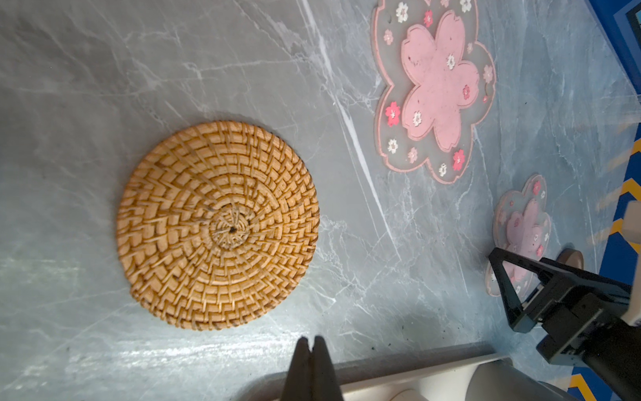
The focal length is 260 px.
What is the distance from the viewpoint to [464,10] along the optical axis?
0.222 meters

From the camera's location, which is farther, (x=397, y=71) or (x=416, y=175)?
(x=416, y=175)

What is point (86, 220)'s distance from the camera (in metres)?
0.113

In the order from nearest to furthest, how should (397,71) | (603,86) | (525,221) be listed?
1. (397,71)
2. (525,221)
3. (603,86)

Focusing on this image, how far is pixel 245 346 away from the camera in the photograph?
162 mm

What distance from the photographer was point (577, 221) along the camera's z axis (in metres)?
0.444

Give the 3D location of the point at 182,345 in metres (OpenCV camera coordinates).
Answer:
(-0.076, 0.074, 0.142)

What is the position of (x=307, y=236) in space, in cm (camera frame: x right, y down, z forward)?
(-0.9, 2.1, 16.7)

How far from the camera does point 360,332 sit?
21.4cm

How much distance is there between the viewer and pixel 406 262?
0.760ft

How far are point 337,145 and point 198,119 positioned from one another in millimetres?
86

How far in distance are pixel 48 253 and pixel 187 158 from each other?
67 mm

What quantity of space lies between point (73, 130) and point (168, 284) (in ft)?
0.246

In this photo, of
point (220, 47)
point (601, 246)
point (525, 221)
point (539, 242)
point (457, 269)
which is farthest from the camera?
point (601, 246)

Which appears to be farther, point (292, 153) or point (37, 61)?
point (292, 153)

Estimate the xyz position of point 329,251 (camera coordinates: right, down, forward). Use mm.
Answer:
(5, 34, 186)

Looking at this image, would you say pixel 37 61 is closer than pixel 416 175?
Yes

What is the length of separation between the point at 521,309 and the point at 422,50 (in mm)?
233

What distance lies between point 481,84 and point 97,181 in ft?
0.972

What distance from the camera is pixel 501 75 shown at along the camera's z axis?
10.56 inches

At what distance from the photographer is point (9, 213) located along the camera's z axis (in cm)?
10.0

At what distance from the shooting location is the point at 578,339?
217 mm

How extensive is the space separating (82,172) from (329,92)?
0.437 feet
